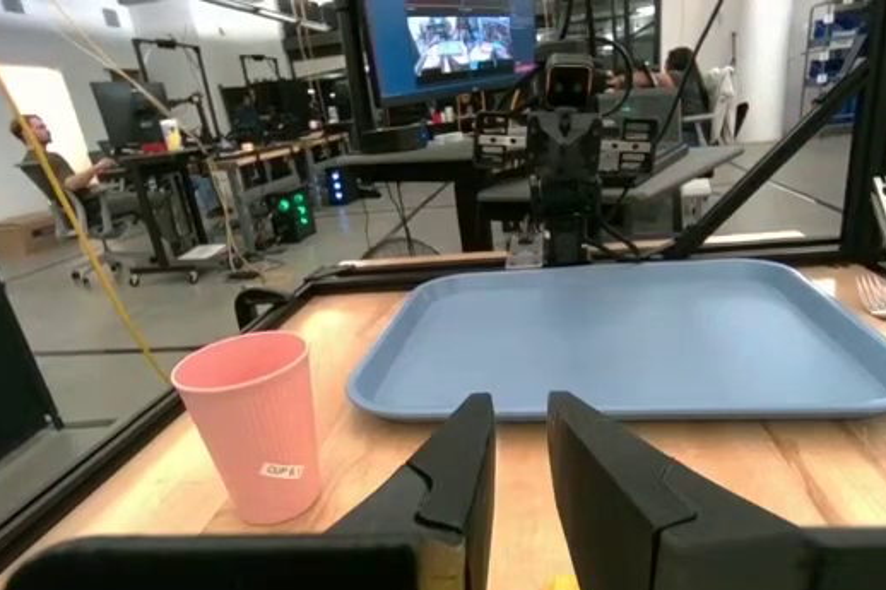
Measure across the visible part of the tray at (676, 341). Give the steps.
Actual size ≈ 45.2 cm
Edge pixels: (376, 341), (884, 338)
Apparent size = √((884 - 376)² + (341 - 338)²) = 508 px
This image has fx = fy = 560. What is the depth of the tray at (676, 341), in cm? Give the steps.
Depth = focal length × actual size / apparent size = 560 × 45.2 / 508 = 49.8 cm
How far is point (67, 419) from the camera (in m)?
2.418
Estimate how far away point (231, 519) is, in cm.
37.4
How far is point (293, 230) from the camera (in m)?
4.809
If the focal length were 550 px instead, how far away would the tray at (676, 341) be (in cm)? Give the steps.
Depth = focal length × actual size / apparent size = 550 × 45.2 / 508 = 48.9 cm
